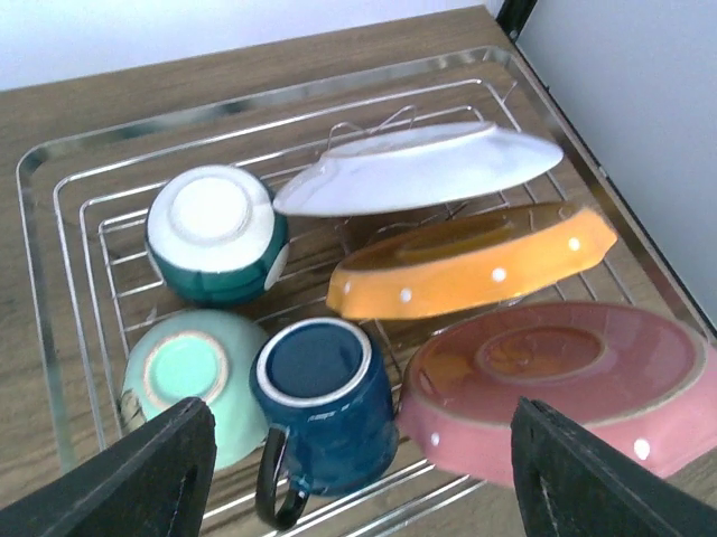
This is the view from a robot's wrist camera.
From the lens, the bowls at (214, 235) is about 0.309 metres away.
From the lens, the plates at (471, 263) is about 0.223 metres away.
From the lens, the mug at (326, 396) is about 0.242 metres away.
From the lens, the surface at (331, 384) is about 0.248 metres away.
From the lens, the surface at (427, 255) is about 0.257 metres away.
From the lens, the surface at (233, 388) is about 0.280 metres away.
